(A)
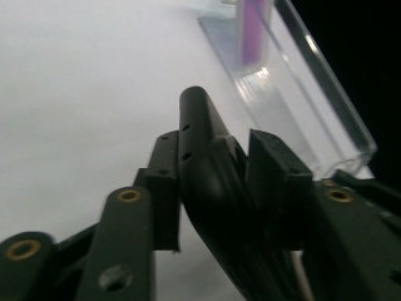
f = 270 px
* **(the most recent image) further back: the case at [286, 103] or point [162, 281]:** the case at [286, 103]
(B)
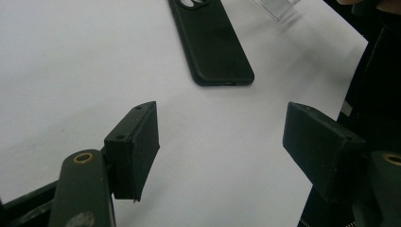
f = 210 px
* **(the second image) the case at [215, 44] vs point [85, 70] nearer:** point [85, 70]
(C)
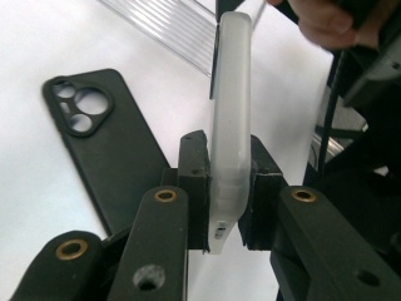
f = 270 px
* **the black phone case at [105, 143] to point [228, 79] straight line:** 17 cm
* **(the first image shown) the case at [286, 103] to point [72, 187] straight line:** 32 cm
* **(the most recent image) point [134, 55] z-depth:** 30 cm
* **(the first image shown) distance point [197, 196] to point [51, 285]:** 4 cm
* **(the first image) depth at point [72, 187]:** 18 cm
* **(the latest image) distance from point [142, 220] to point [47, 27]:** 29 cm
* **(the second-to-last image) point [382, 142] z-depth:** 28 cm
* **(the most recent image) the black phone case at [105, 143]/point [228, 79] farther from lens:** the black phone case at [105, 143]
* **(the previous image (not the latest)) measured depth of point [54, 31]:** 17 cm
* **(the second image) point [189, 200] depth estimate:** 15 cm
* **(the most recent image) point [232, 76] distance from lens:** 10 cm
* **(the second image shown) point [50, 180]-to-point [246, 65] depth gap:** 11 cm
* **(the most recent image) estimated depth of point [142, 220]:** 6 cm
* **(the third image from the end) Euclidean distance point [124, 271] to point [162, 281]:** 16 cm
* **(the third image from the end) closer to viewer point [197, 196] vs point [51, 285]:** point [51, 285]
